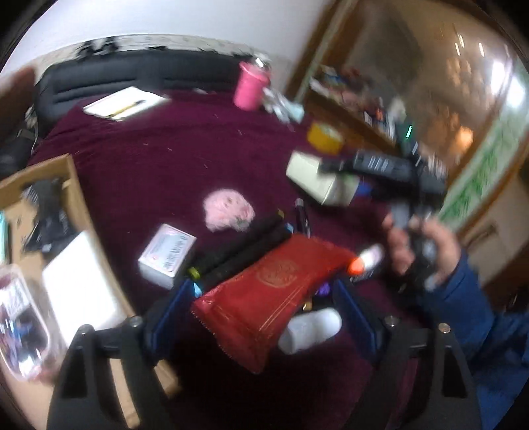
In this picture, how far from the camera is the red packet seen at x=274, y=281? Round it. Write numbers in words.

seventeen centimetres

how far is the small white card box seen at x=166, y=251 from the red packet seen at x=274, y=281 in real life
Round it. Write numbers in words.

ten centimetres

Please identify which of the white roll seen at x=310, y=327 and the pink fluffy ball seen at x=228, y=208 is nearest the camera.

the white roll

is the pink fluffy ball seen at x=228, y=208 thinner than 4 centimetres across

no

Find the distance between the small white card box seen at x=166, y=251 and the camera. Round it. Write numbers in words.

sixteen centimetres

